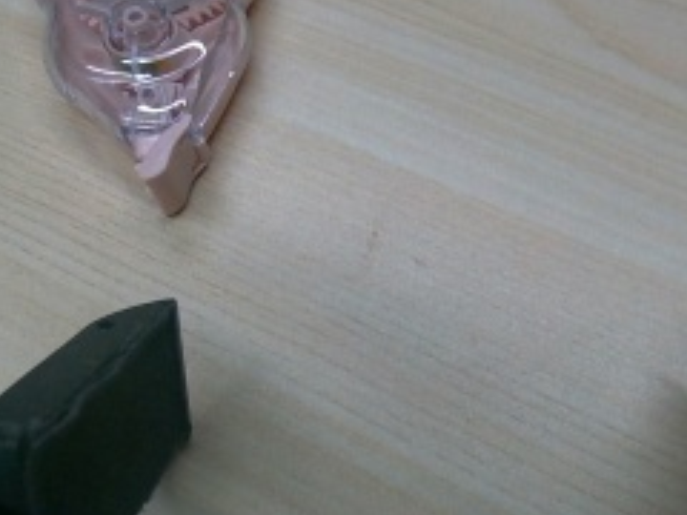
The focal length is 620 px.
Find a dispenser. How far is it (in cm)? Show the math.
Pixel: (150, 44)
Edge pixels: (52, 81), (239, 81)
Apparent span = 239 - 52 = 187 px
Physical span: about 3.7 cm
Depth = focal length * physical span / apparent span = 620 * 3.7 / 187 = 12.3 cm
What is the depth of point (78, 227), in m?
0.117
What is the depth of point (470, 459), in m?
0.097
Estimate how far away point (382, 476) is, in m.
0.096
